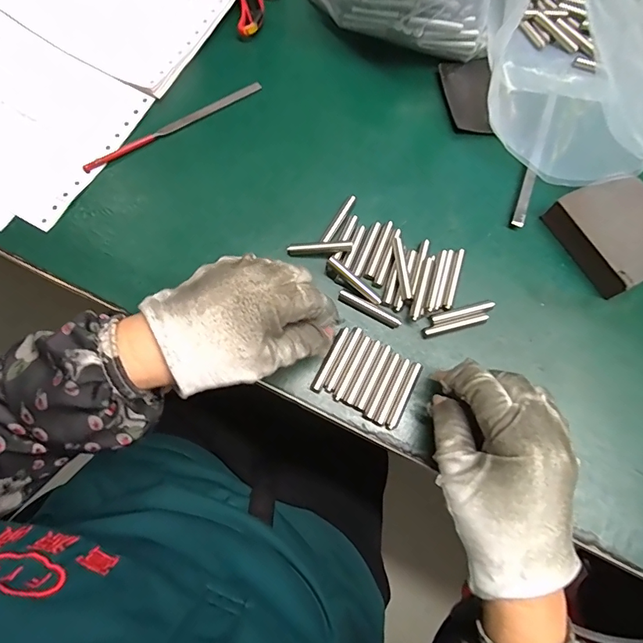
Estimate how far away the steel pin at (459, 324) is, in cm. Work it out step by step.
Edges: (422, 334), (488, 317)
Physical size ≈ 4.9 cm
Size in pixels = √((488 - 422)² + (334 - 317)²) = 68 px
Focal length ≈ 430 px
Depth = focal length × physical size / size in pixels = 430 × 4.9 / 68 = 31.0 cm
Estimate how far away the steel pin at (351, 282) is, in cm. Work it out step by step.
Edges: (327, 259), (380, 303)
Physical size ≈ 5.0 cm
Size in pixels = √((380 - 327)² + (303 - 259)²) = 69 px
Depth = focal length × physical size / size in pixels = 430 × 5.0 / 69 = 31.2 cm
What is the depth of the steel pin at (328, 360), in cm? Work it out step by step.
Edges: (347, 327), (314, 391)
Physical size ≈ 4.9 cm
Size in pixels = √((347 - 314)² + (391 - 327)²) = 72 px
Depth = focal length × physical size / size in pixels = 430 × 4.9 / 72 = 29.3 cm
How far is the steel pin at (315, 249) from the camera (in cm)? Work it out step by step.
Edges: (286, 251), (352, 246)
Physical size ≈ 4.9 cm
Size in pixels = √((352 - 286)² + (251 - 246)²) = 66 px
Depth = focal length × physical size / size in pixels = 430 × 4.9 / 66 = 31.9 cm
